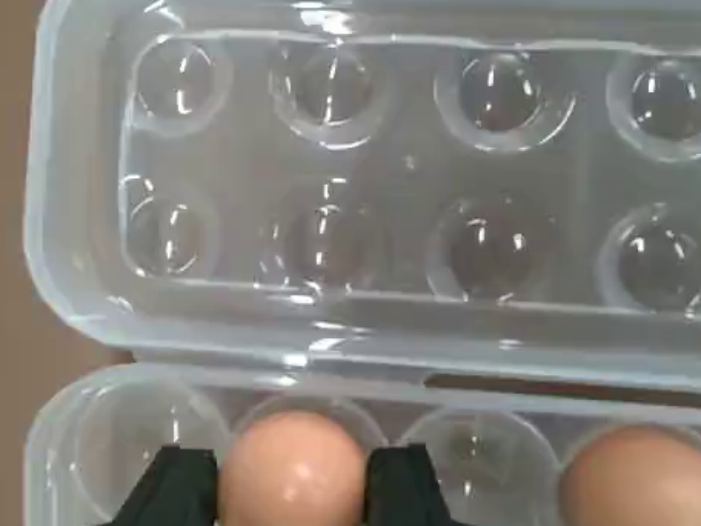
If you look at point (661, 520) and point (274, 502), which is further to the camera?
point (661, 520)

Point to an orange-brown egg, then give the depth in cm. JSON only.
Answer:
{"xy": [291, 486], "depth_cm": 12.0}

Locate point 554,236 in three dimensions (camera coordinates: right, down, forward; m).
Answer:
(0.057, -0.007, 0.169)

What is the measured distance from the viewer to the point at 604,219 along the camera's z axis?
0.168 metres

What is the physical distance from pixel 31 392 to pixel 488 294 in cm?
15.4

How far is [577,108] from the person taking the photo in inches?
6.61

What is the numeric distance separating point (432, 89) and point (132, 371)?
0.378 feet

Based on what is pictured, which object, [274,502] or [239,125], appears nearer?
[274,502]

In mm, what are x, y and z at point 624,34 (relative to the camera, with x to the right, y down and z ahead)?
(75, -62, 166)

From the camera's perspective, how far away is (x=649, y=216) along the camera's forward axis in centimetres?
16.7

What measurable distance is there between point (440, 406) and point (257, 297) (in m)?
0.060

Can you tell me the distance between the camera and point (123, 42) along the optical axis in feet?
0.572

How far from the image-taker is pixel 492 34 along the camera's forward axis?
0.553 feet

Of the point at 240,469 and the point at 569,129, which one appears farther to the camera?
the point at 569,129

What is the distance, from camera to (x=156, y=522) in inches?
3.99

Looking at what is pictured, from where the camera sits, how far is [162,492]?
0.364 ft

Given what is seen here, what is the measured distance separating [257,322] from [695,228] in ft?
0.409

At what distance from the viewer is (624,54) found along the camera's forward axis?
16.7 cm
